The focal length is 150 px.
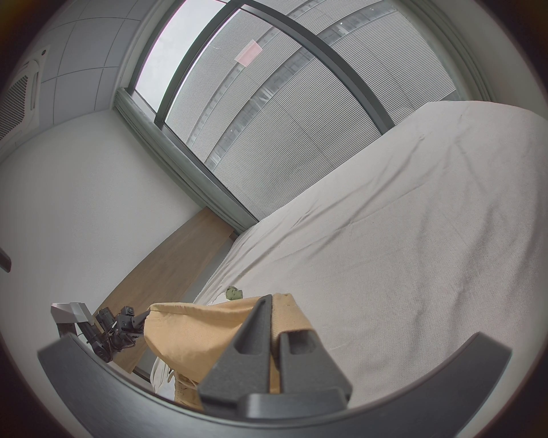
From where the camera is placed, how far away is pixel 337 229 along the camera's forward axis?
428 mm

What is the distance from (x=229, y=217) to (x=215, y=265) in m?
0.48

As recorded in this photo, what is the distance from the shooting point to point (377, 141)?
0.71m

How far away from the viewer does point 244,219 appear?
143.4cm

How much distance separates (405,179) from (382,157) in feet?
0.86

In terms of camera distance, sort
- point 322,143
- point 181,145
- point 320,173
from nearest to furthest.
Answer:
point 322,143 < point 320,173 < point 181,145

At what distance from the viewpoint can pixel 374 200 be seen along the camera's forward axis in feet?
1.27

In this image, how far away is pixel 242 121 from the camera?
1.10m

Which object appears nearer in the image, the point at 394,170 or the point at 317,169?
the point at 394,170

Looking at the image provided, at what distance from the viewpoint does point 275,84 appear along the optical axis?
2.882 ft

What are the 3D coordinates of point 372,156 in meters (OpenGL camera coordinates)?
(0.490, 0.314, -0.615)

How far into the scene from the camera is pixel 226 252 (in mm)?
1434

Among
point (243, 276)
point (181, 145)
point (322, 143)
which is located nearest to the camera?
point (243, 276)

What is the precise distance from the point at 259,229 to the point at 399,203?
986mm

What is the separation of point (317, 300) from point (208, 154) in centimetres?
153.8

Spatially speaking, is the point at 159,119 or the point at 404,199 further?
the point at 159,119

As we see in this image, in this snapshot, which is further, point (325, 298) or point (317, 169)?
point (317, 169)

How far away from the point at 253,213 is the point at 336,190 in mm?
1015

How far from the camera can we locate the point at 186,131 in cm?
126.3

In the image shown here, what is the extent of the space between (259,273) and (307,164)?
0.94m

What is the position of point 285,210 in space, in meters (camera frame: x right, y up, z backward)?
(0.083, 0.059, -1.034)

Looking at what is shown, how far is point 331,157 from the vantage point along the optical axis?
41.93 inches

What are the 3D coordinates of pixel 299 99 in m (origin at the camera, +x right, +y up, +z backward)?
(0.196, 0.887, -0.901)
